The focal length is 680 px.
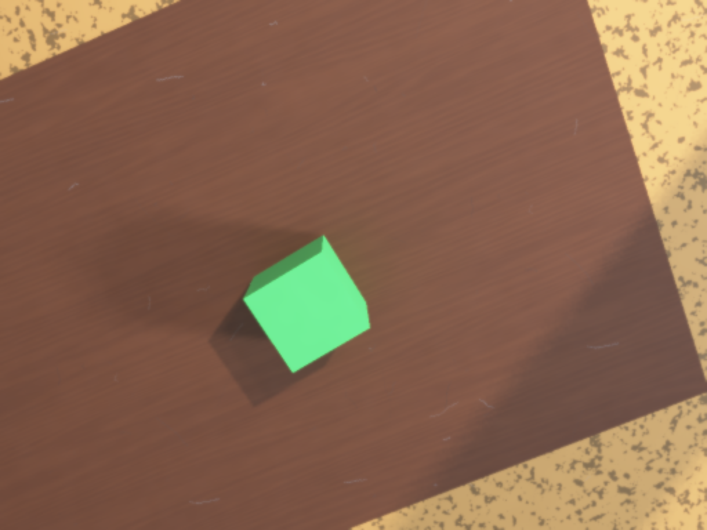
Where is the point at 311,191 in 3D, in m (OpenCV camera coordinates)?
(-0.024, -0.042, 0.383)

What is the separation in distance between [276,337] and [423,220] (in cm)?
10.8

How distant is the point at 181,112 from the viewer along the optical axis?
0.372 metres

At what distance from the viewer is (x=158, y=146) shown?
14.79 inches

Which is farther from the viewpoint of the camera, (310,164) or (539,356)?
(539,356)

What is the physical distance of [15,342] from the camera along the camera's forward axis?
39.9 cm

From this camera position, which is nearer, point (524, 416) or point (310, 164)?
point (310, 164)

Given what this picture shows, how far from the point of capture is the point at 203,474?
42.1 centimetres

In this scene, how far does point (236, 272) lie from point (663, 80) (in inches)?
10.32

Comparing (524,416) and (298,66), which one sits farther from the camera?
(524,416)

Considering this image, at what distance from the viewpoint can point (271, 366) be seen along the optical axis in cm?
40.6

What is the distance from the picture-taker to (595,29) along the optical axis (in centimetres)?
36.8

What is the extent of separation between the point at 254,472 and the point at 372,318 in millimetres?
123

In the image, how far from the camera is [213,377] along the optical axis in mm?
407

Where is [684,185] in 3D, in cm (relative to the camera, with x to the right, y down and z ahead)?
(18.9, -4.5, 38.9)

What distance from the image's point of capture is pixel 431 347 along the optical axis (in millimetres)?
406

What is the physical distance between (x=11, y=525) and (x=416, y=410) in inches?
10.37
